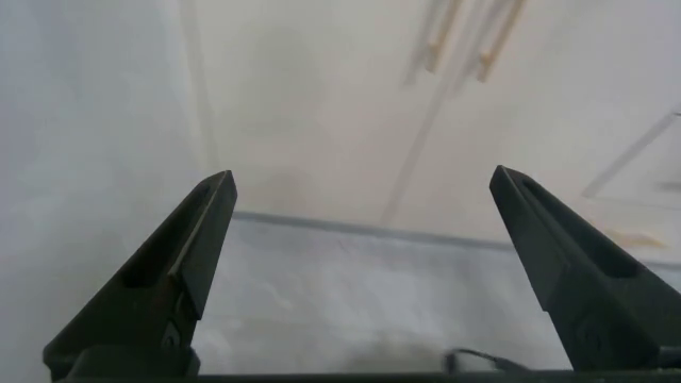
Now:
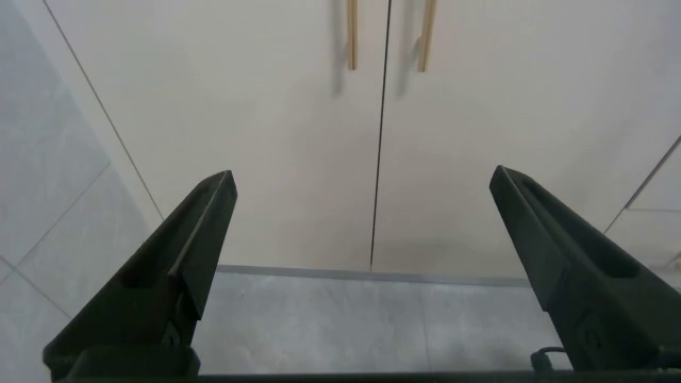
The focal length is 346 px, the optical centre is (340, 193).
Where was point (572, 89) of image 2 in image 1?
[569, 110]
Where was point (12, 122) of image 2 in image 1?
[146, 81]
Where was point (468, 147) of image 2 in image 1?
[487, 141]
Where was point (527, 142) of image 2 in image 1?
[529, 142]
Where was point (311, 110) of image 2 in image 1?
[381, 98]
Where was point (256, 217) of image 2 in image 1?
[303, 176]
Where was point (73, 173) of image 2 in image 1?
[169, 126]
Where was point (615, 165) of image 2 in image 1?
[581, 165]
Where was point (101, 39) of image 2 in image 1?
[224, 16]
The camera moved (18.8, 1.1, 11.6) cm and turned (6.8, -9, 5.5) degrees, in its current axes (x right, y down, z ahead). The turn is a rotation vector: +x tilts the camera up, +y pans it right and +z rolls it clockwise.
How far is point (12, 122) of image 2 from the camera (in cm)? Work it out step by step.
In image 1: (146, 81)
Lens distortion: too large to triangulate
Depth: about 39.6 cm
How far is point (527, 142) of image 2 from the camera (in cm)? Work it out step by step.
In image 1: (529, 142)
Lens distortion: small
Corrected for the turn = (529, 142) rotated by (-6.8, 9, -5.5) degrees = (599, 158)
Shift in x = 599 - 527 = 72 px
Pixels from centre = 599 - 340 = 259 px
Depth = (focal length * move right - pixels from centre * move ahead) / shift = (346 * 18.8 - 259 * 11.6) / 72 = (6504.8 - 3004.4) / 72 = 3500.4 / 72 = 48.6 cm
